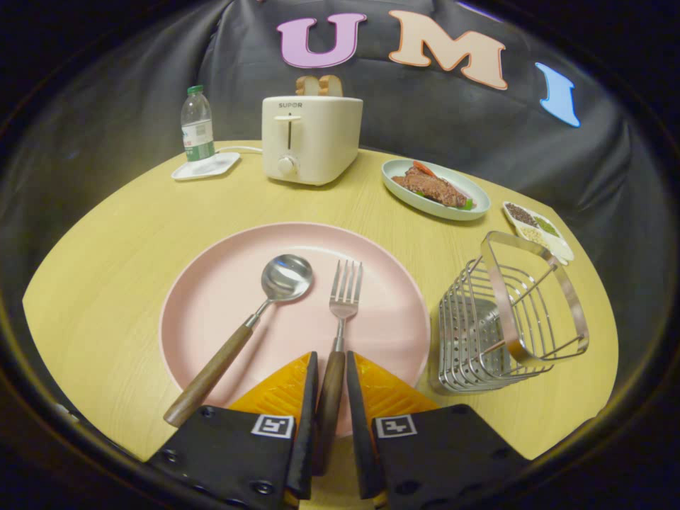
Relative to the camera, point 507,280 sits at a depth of 24 centimeters.
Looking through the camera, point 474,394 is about 13 centimeters away.
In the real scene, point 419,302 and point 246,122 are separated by 81 centimeters, point to point.
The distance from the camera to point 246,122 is 61 centimeters.
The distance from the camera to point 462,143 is 53 centimeters.
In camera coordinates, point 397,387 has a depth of 9 centimeters.
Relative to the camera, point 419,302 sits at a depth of 17 centimeters.
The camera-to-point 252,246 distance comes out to 22 centimeters.
